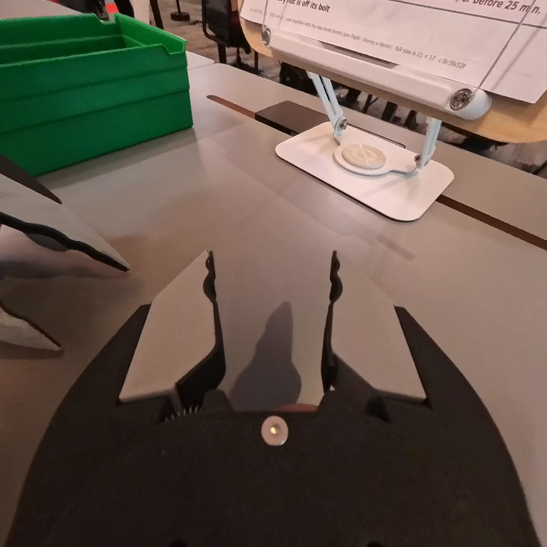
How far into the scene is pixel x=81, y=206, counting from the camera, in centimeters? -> 25.7 centimeters.
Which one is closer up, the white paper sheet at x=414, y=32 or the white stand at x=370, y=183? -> The white paper sheet.
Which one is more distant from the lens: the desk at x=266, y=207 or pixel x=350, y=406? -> The desk at x=266, y=207.
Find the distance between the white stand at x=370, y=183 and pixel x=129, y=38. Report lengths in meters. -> 0.461 meters.
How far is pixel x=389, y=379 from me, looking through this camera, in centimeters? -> 6.4 centimeters.
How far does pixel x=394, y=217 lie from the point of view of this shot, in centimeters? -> 26.9 centimeters.
